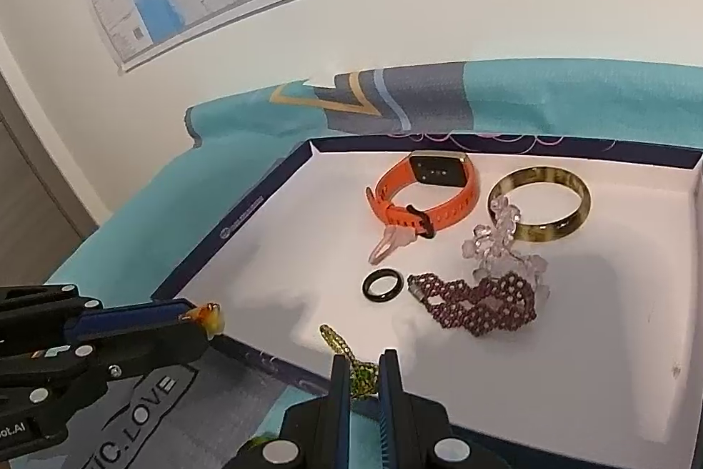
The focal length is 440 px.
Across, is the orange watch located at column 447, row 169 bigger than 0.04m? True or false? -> true
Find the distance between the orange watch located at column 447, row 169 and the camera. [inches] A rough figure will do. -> Estimated at 11in.
